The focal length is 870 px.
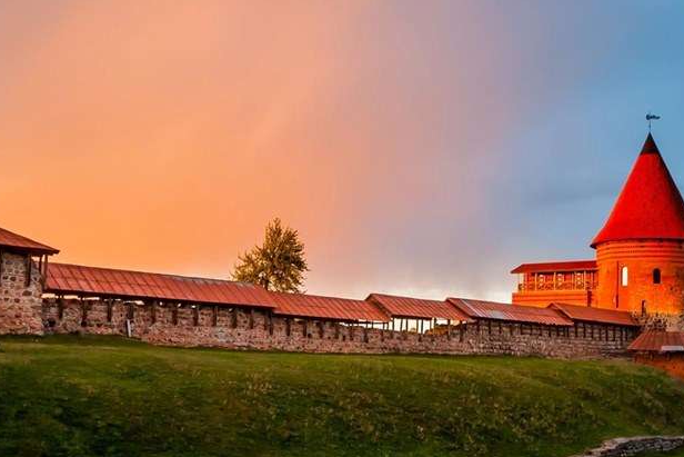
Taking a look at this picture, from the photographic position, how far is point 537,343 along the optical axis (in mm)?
48783

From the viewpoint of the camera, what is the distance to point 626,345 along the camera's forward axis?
181 feet

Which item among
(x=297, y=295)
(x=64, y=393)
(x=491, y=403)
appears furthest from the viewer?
(x=297, y=295)

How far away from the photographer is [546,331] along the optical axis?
163 feet

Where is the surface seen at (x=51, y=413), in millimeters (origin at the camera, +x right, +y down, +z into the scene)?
(-6464, 4117, 18750)

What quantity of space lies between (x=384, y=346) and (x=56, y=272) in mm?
15992

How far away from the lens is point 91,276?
32563mm

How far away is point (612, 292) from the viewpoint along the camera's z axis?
62297 mm

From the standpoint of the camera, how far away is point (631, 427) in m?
32.1

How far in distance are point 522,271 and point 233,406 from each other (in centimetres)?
5274

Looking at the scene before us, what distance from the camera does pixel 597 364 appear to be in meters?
43.2

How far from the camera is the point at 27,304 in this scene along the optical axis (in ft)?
96.7

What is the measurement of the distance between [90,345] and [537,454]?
14496mm

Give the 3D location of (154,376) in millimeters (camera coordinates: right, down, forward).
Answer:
(-5064, 4006, 23007)

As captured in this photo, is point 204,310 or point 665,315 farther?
point 665,315

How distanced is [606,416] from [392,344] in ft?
37.2

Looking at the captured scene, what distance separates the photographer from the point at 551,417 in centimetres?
2956

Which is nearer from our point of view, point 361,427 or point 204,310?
point 361,427

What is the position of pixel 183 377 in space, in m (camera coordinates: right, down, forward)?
(-4.36, 4.11, 23.49)

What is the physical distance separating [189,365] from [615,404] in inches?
710

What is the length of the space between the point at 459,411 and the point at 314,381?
4627mm

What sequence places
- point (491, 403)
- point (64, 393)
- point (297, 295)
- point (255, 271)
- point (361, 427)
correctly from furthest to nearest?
point (255, 271)
point (297, 295)
point (491, 403)
point (361, 427)
point (64, 393)

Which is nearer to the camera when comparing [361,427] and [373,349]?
[361,427]
